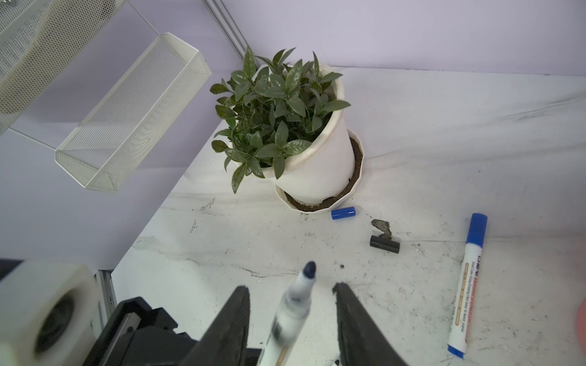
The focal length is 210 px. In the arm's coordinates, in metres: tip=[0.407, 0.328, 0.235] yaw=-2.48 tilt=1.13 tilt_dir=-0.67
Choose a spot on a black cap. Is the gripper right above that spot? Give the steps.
Black cap: at (384, 245)
Going straight down, the gripper lands at: (366, 315)
Gap right in the image: about 0.039 m
Gap up in the image: about 0.068 m
Image right, in the arm's axes = (cos(yaw), sin(yaw)) = (cos(-2.48), sin(-2.48)) = (-0.789, -0.614)
Image up, in the arm's axes = (-sin(yaw), cos(yaw)) = (0.614, -0.789)
Move = gap right * image right + gap up * image up = 0.039 * (-0.789, -0.614) + 0.068 * (0.614, -0.789) = (0.011, -0.078) m
Target = tip + move = (0.407, 0.328) + (0.011, -0.078) = (0.418, 0.250) m
Length of the move = sqrt(0.011^2 + (-0.078)^2) = 0.079 m
Lined up (within 0.02 m)? 0.079 >= 0.02, so no
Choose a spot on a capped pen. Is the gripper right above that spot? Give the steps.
Capped pen: at (466, 285)
Going straight down, the gripper lands at: (366, 315)
Gap right in the image: about 0.107 m
Gap up in the image: about 0.020 m
Image right, in the arm's axes = (cos(yaw), sin(yaw)) = (cos(-2.48), sin(-2.48)) = (-0.789, -0.614)
Image up, in the arm's axes = (-sin(yaw), cos(yaw)) = (0.614, -0.789)
Move = gap right * image right + gap up * image up = 0.107 * (-0.789, -0.614) + 0.020 * (0.614, -0.789) = (-0.072, -0.081) m
Target = tip + move = (0.407, 0.328) + (-0.072, -0.081) = (0.335, 0.247) m
Length of the move = sqrt((-0.072)^2 + (-0.081)^2) = 0.108 m
Lined up (within 0.02 m)? 0.108 >= 0.02, so no
